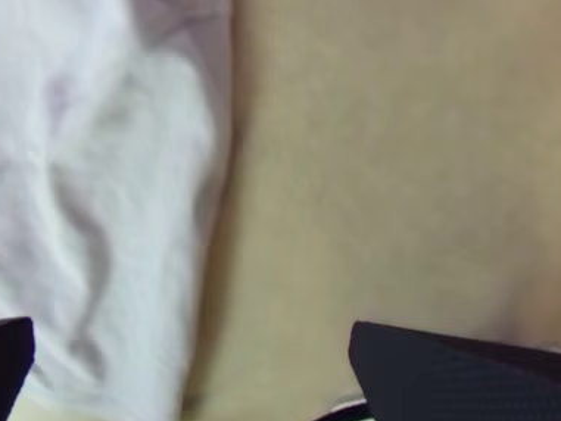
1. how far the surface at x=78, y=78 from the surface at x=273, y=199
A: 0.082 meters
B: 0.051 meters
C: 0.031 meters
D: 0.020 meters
A
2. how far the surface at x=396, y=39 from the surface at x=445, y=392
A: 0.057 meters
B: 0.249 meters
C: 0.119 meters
C
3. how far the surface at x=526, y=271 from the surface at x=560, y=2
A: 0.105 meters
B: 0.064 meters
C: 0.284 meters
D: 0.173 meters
A
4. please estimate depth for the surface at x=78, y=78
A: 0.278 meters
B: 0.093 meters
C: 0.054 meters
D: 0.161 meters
D
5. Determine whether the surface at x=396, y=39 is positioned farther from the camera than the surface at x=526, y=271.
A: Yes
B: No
B
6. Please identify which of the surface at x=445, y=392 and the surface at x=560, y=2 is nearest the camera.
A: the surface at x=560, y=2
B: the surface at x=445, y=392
B
